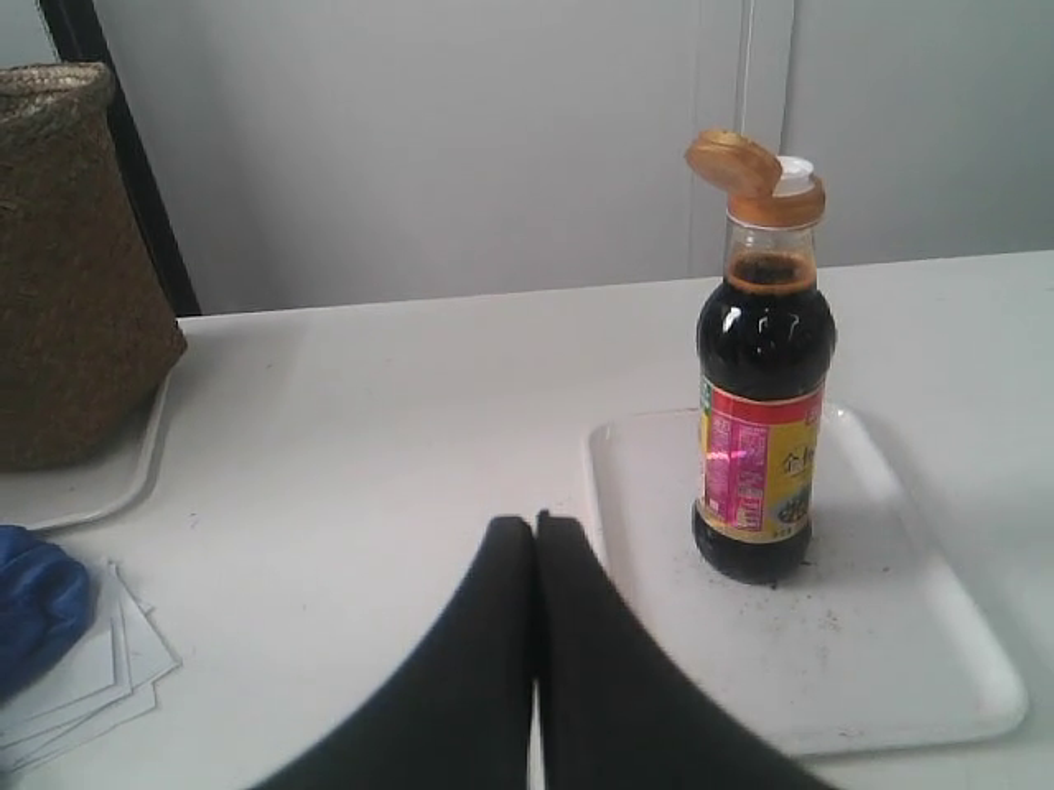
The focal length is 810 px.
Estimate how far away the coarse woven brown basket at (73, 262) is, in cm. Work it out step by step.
Real size ≈ 27.6 cm
Edges: (93, 63), (93, 453)
Apparent size = 453 − 63 = 390 px
Distance from the camera = focal length × real size / apparent size = 810 × 27.6 / 390 = 57.3 cm
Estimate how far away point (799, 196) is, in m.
0.340
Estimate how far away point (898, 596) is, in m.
0.446
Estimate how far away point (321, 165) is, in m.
1.111
